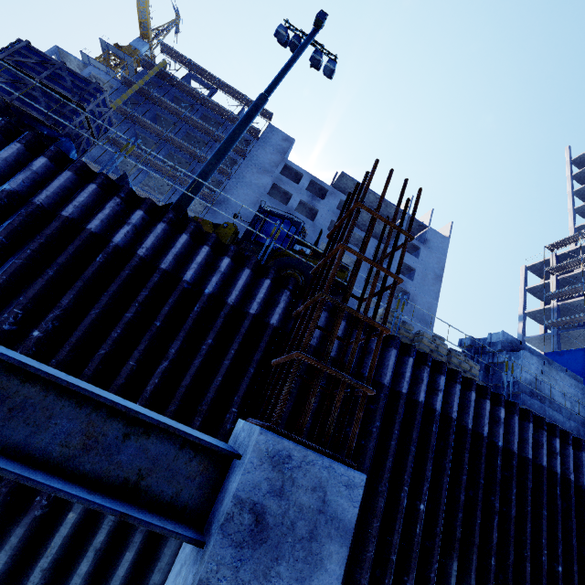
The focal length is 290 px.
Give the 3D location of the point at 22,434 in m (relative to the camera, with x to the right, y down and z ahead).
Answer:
(-1.20, 0.63, 1.30)

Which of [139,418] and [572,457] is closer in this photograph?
[139,418]

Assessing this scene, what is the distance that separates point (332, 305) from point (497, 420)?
208 inches

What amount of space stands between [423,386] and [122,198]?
7.94m

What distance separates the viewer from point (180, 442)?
1.49 meters

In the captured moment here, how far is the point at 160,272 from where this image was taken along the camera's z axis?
19.0ft

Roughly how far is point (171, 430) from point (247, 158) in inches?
1593

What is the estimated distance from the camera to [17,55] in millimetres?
7207

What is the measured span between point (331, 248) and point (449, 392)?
6.86 meters

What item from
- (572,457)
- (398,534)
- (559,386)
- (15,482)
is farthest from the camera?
(559,386)

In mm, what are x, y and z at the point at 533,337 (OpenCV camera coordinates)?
(30725, 5772, 37312)

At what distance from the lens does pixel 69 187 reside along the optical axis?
582cm

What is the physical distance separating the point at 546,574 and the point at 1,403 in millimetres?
10531

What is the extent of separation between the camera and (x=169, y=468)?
1438 mm

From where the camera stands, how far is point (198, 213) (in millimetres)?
36281

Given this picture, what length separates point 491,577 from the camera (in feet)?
20.1

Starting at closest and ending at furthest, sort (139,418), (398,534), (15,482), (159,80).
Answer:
(139,418)
(15,482)
(398,534)
(159,80)

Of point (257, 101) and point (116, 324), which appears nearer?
point (116, 324)

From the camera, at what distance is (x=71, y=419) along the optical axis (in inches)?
54.0

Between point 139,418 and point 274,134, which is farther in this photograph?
point 274,134

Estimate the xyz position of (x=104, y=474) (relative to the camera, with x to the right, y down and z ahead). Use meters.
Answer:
(-0.87, 0.84, 1.35)

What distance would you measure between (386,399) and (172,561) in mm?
4875

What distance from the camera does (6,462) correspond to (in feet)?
3.93
